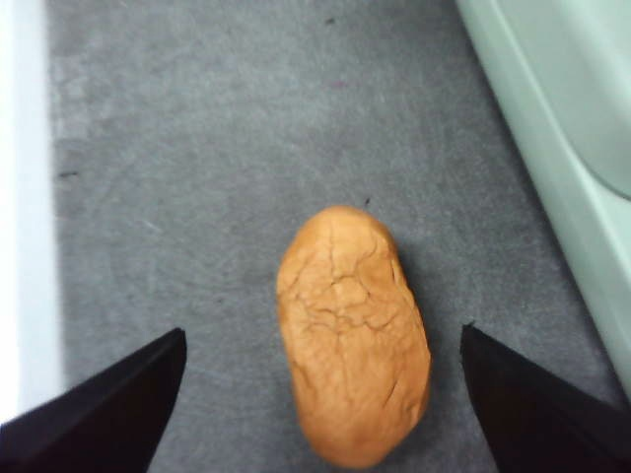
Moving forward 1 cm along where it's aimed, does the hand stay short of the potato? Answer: yes
